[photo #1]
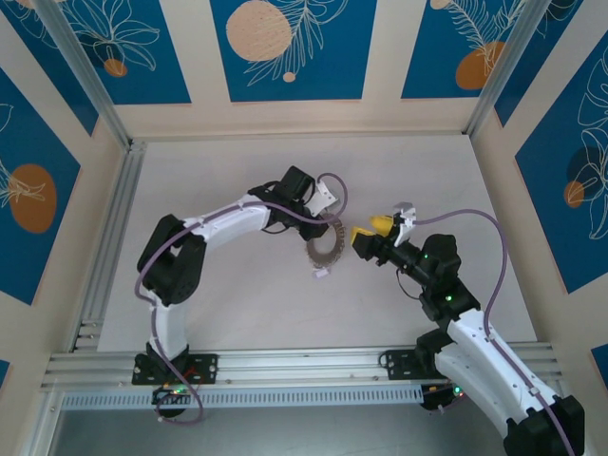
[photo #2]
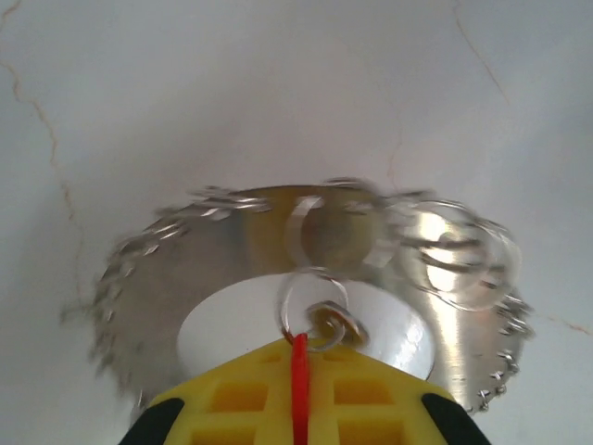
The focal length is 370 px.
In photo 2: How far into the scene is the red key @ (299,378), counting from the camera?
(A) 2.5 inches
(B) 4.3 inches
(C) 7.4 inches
A
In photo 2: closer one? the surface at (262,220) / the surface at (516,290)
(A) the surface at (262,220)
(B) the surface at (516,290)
A
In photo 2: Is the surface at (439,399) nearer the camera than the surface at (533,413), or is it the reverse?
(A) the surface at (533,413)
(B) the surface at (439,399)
B
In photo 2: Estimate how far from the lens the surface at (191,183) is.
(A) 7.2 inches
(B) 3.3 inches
A
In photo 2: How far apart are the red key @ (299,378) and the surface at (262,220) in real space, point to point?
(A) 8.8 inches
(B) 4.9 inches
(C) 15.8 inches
B
